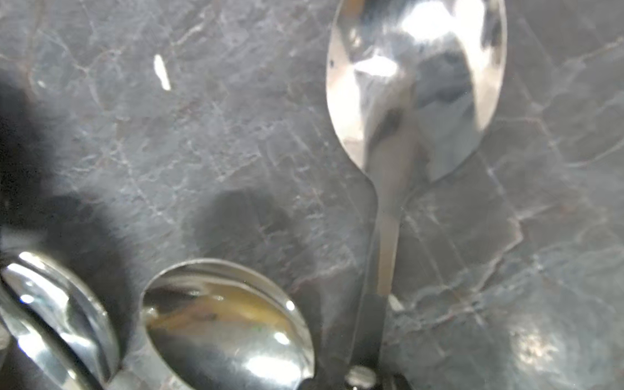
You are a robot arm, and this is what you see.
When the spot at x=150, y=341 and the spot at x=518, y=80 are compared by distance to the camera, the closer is the spot at x=518, y=80.
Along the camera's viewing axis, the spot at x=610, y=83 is 7.5 cm out.
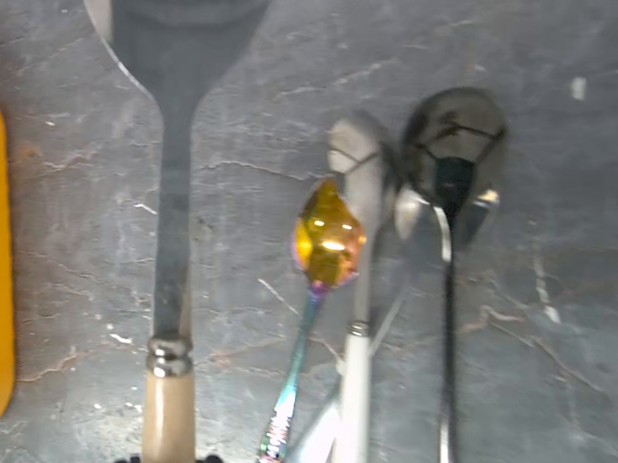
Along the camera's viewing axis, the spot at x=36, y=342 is 25.1 cm out.
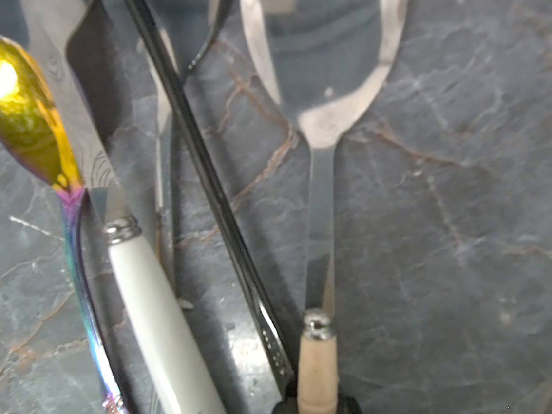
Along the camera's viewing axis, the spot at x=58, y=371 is 12.2 cm out.
